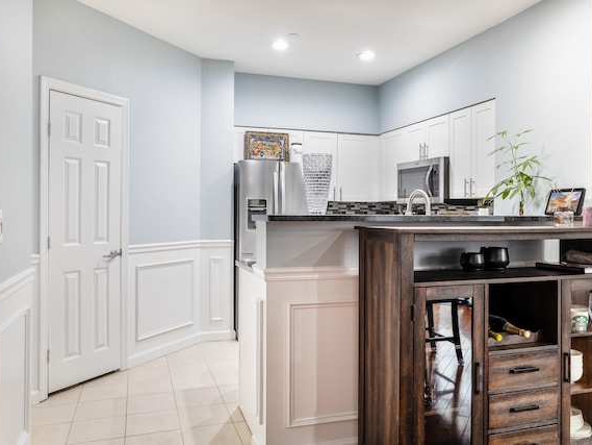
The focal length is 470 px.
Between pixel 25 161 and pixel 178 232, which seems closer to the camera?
pixel 25 161

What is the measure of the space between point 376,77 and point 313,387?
3938 mm

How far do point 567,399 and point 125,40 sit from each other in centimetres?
386

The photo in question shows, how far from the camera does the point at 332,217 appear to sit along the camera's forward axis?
2277mm

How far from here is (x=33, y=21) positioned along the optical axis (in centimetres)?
310

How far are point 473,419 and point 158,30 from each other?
145 inches

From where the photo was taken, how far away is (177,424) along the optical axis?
2790mm

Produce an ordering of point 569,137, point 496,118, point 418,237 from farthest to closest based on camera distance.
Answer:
point 496,118 → point 569,137 → point 418,237

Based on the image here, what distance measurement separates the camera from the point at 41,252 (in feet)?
10.4

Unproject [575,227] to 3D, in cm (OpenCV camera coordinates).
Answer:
(133, 2, 225)

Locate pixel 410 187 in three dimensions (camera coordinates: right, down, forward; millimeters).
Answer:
(1187, -367, 4912)

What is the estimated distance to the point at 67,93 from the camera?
3.32m

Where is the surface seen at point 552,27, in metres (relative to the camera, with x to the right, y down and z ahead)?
(1.76, -1.33, 3.23)

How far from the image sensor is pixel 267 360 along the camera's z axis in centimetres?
229

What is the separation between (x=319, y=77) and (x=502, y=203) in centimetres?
257

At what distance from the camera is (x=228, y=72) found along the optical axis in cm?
474

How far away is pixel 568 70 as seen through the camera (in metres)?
3.11

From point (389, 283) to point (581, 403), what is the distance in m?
1.27

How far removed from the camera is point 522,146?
3517 mm

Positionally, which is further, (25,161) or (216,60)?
(216,60)

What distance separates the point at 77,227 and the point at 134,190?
0.62m

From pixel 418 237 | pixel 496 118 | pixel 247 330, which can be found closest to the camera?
pixel 418 237
